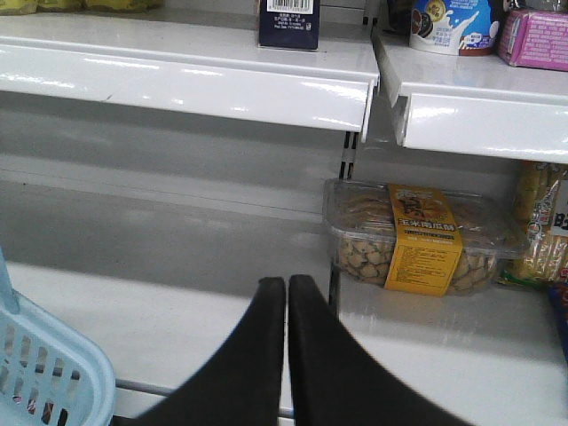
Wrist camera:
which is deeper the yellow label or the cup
The yellow label is farther.
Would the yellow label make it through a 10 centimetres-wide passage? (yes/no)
yes
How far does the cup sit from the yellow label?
About 24.3 centimetres apart.
